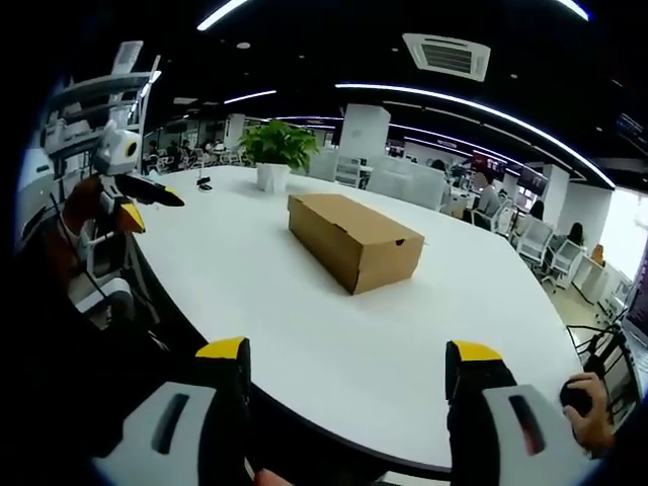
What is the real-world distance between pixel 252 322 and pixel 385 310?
0.661 ft

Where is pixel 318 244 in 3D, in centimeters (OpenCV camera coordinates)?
(-4.1, -0.5, 41.8)

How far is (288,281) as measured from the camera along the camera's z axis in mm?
352

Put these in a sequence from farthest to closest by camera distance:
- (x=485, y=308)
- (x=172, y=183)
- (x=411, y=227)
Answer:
(x=172, y=183) → (x=411, y=227) → (x=485, y=308)

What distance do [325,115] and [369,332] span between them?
5.82m

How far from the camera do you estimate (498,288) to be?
440 millimetres

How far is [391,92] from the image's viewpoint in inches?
155.61

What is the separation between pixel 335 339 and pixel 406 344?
0.10 meters

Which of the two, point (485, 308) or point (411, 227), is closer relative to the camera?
point (485, 308)

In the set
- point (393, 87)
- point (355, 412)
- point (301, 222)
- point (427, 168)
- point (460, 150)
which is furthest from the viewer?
point (460, 150)

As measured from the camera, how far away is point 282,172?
893 millimetres

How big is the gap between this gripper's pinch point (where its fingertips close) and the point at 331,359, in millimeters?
128

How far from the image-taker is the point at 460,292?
15.77 inches

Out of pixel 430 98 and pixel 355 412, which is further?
pixel 430 98

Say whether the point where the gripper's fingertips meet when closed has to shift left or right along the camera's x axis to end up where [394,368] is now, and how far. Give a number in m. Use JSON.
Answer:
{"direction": "right", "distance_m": 0.056}

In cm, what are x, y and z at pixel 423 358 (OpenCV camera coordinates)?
(11.3, 14.9, 24.0)

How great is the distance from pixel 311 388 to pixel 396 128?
600.8 centimetres

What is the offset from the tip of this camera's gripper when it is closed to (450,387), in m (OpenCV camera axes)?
(0.040, 0.009, -0.055)

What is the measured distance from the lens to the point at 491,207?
7.538 feet

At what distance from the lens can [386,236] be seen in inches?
13.65

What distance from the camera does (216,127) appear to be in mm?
4640

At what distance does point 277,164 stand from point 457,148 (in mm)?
5705

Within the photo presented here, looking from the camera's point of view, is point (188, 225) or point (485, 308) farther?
point (188, 225)

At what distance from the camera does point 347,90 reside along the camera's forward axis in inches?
162.53

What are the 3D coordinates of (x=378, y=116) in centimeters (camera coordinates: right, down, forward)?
(103.2, -345.8, 483.2)

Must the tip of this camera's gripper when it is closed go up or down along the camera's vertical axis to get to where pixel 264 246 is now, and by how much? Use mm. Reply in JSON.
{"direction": "up", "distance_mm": 57}

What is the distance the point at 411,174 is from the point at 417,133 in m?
4.71
